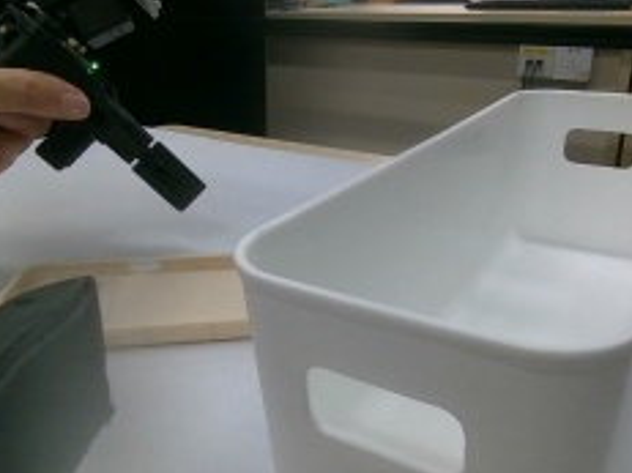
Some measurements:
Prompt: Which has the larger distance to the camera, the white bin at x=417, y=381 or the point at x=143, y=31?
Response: The point at x=143, y=31.

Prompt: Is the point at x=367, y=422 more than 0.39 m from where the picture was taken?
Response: No.

